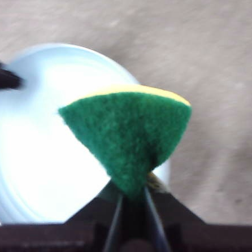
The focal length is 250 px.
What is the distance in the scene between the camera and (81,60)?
25.8 centimetres

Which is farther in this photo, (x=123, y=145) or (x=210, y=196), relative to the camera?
(x=210, y=196)

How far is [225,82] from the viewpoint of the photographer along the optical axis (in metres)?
0.373

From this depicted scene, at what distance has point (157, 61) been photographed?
0.415 meters

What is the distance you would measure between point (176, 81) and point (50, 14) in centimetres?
30.4

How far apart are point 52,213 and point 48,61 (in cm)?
15.3

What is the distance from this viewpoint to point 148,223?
3.53 inches

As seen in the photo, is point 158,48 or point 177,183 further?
point 158,48

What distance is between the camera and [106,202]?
9.3cm

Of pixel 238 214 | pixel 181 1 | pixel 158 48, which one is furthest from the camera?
pixel 181 1

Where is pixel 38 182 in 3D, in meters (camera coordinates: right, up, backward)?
(-0.090, -0.058, -0.265)

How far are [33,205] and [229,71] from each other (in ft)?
1.050

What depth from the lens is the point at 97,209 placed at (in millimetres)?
88

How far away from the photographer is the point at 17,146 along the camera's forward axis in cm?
27.4

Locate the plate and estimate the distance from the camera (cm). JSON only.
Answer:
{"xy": [33, 154], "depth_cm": 27.2}

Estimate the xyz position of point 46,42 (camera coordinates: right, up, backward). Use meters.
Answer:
(-0.150, 0.157, -0.485)

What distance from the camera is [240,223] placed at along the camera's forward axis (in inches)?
11.48

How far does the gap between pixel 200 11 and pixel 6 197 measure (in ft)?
1.348

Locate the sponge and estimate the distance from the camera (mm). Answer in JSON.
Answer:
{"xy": [129, 137], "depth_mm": 98}
